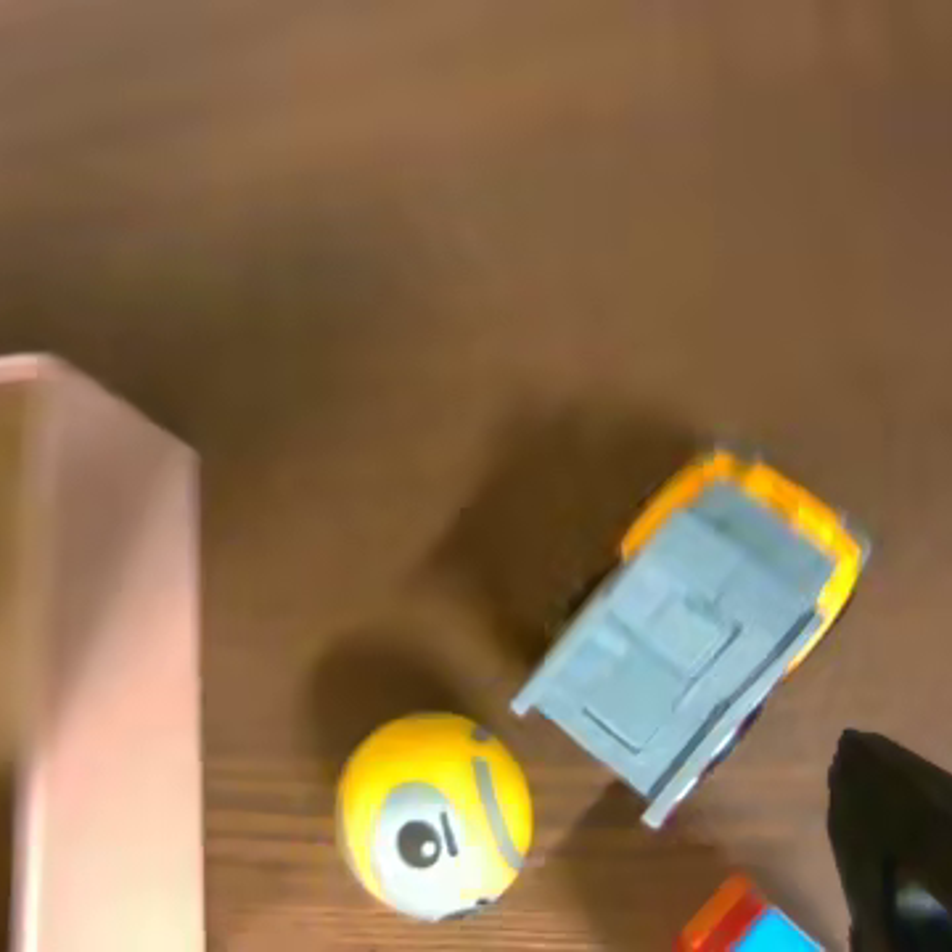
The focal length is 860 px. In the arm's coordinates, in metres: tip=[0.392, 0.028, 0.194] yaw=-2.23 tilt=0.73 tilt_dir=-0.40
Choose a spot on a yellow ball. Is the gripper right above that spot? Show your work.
Yellow ball: pixel (432, 802)
Spot straight below the gripper: (495, 743)
Error right in the picture ≈ -0.016 m
Error up in the picture ≈ -0.015 m
Picture right, in the arm's axes = (cos(yaw), sin(yaw)) = (cos(-2.23), sin(-2.23)) = (-0.612, -0.790)
Picture up, in the arm's axes = (-sin(yaw), cos(yaw)) = (0.790, -0.612)
Move = error right · picture right + error up · picture up = -0.016 · (-0.612, -0.790) + (-0.015) · (0.790, -0.612) = (-0.002, 0.022) m
Goal = tip + move = (0.392, 0.028) + (-0.002, 0.022) = (0.390, 0.050) m
Length of the move = √((-0.002)² + 0.022²) = 0.022 m
Lined up (within 0.02 m)? 0.022 ≥ 0.02, so no
